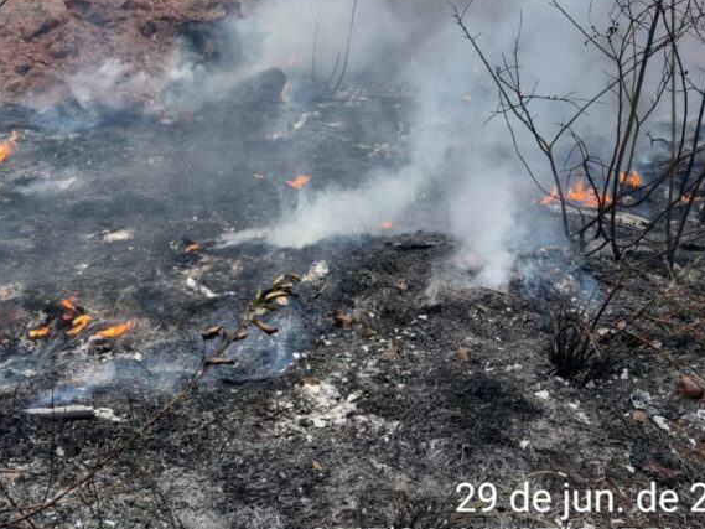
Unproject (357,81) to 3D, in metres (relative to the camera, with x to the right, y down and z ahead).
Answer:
(0.07, -2.79, 12.25)

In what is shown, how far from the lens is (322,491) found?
3.60 meters

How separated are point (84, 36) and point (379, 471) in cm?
970

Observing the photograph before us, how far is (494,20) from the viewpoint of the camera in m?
12.4

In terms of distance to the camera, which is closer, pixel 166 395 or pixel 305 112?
pixel 166 395

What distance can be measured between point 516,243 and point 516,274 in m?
0.49

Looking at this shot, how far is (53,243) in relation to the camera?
6.21 m

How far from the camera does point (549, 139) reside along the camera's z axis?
8992 millimetres

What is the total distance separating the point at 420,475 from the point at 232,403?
1.09 meters

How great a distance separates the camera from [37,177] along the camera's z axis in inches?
312

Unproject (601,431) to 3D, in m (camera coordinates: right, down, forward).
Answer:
(1.20, 0.80, 4.08)

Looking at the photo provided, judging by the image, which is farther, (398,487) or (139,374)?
(139,374)

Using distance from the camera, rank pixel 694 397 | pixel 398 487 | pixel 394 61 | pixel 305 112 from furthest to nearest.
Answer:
pixel 394 61
pixel 305 112
pixel 694 397
pixel 398 487

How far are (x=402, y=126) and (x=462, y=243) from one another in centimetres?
410

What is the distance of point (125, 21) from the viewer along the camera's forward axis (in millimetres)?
11970

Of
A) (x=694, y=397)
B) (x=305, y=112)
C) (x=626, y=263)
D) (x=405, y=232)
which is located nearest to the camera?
(x=694, y=397)

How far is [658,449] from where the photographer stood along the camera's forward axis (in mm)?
3962

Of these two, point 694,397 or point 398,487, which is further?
point 694,397

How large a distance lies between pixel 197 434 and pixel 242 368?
0.64m

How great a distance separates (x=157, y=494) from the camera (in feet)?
11.3

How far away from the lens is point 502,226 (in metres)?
6.39

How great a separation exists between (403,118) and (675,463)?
23.3 ft

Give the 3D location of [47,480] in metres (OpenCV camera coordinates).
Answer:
(-1.34, 0.94, 3.58)
